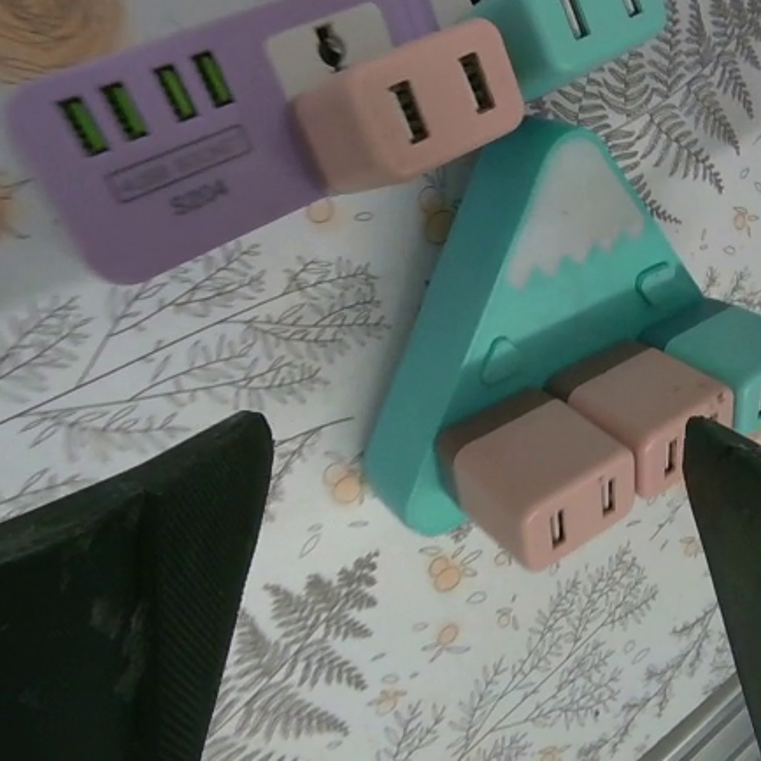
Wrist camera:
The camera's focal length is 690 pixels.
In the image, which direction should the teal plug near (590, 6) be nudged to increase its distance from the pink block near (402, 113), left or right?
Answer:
right
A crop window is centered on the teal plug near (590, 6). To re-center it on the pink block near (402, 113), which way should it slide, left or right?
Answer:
left
